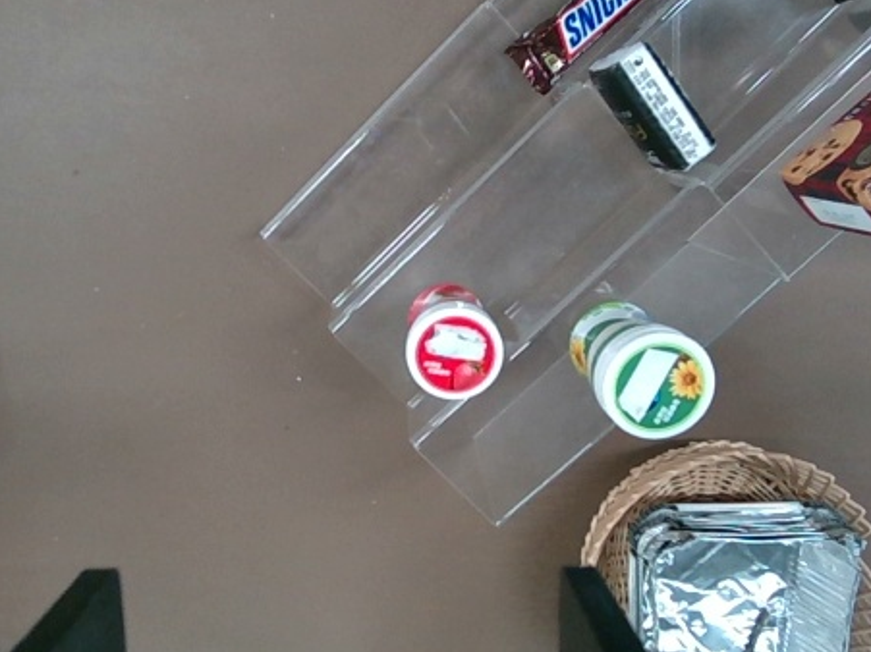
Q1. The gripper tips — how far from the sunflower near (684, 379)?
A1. About 25 centimeters.

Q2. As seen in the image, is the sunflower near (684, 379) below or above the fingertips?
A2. Above.

